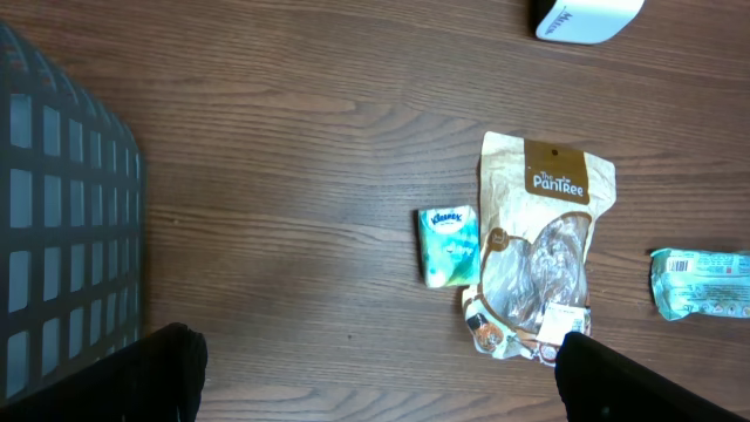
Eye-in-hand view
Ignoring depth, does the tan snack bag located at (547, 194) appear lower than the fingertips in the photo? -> No
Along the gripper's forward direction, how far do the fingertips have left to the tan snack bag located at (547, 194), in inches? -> Approximately 10.9 inches
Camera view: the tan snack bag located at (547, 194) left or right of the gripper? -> Right
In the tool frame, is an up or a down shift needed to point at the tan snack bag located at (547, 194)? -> Down
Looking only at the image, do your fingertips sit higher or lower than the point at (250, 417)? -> Higher
